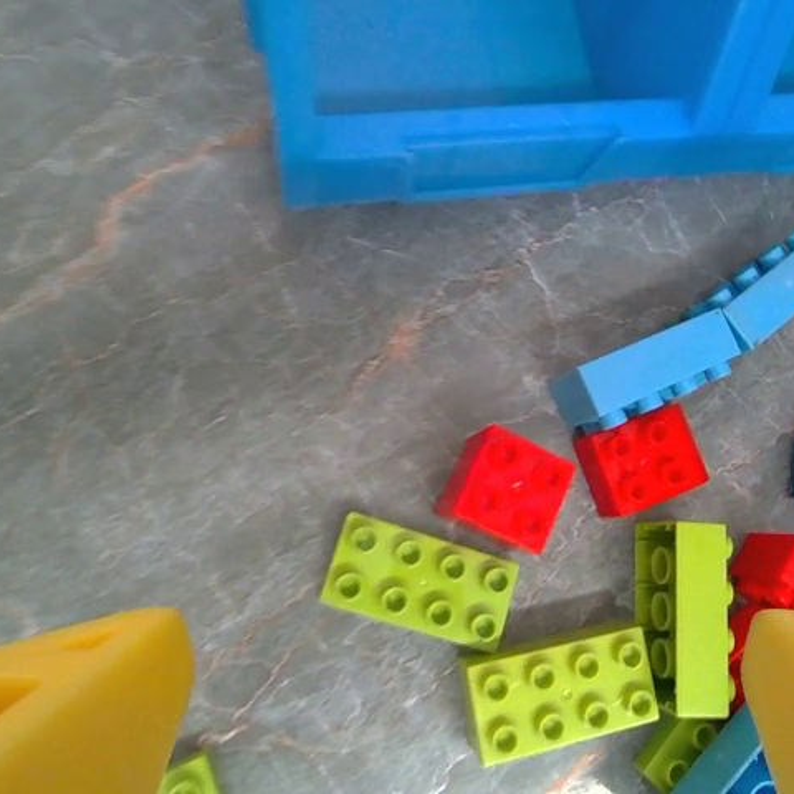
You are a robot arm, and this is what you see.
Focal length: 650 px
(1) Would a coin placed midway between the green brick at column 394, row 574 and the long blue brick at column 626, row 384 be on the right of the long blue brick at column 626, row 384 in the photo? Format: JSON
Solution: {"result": "no"}
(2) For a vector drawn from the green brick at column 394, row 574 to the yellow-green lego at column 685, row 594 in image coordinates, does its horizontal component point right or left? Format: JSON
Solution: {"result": "right"}
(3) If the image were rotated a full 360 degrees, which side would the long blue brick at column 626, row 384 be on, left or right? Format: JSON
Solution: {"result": "right"}
